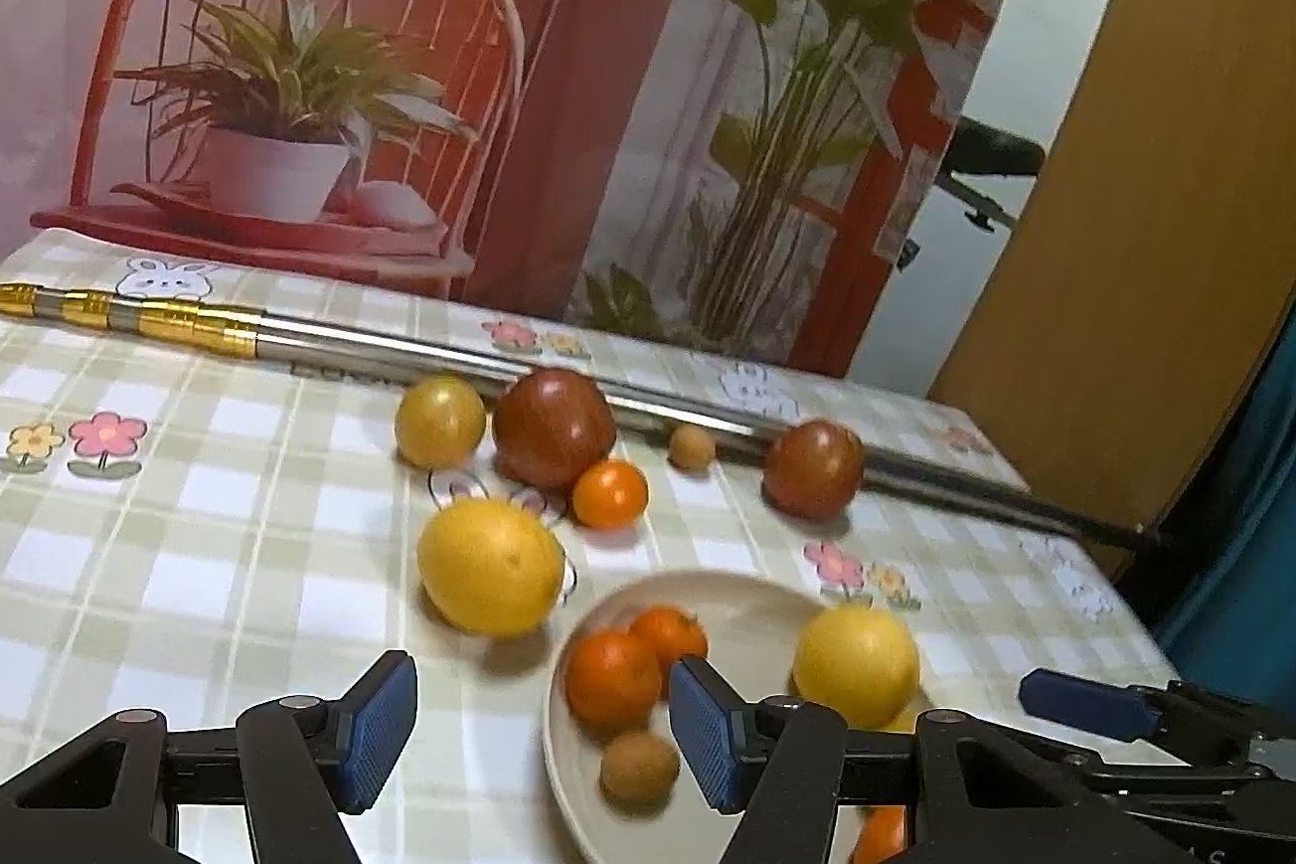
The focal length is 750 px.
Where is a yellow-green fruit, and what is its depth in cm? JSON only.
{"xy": [440, 423], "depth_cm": 34.4}
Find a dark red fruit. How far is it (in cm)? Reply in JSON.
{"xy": [553, 429], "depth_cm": 35.1}
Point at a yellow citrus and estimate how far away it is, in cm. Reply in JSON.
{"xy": [492, 566], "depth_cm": 26.4}
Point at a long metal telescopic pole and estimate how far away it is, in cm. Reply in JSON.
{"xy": [355, 343], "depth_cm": 39.9}
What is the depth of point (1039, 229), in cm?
58.5
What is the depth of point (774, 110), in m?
0.64
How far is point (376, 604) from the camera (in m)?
0.29
